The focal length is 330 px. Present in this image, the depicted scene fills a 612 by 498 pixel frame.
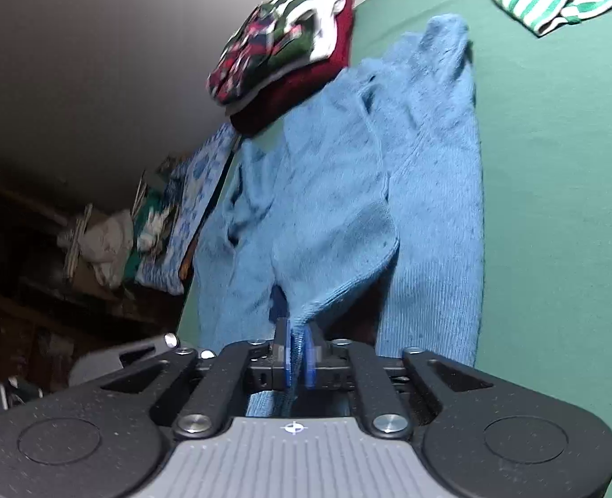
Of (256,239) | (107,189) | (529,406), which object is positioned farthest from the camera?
(107,189)

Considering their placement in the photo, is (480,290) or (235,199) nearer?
(480,290)

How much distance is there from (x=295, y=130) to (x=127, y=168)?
3.810 feet

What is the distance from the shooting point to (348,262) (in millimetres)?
240

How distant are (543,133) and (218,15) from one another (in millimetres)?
680

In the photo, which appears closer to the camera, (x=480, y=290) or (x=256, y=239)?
(x=480, y=290)

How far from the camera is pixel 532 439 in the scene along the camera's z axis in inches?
1.89

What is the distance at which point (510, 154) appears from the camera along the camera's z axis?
202 mm

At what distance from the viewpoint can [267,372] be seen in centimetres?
9.4

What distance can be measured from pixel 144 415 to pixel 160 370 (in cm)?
2.3

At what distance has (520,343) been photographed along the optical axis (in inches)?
6.17

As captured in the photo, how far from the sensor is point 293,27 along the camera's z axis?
0.394 metres

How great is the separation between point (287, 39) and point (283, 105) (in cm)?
12.5

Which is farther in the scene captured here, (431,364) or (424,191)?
(424,191)

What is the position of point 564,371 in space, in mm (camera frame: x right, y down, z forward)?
(139, 66, 129)

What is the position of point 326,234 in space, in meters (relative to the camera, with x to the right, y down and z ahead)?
(0.016, -0.012, 0.259)

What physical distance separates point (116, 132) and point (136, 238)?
411 millimetres

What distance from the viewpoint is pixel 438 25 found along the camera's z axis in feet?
0.818

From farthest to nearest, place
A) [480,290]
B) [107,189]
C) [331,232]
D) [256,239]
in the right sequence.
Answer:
[107,189] → [256,239] → [331,232] → [480,290]

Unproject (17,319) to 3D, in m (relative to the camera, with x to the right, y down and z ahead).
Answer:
(-2.182, 0.548, 1.770)

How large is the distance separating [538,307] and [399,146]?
0.168m

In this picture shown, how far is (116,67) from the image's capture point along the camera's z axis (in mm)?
731

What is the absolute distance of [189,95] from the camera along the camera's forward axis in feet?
2.741
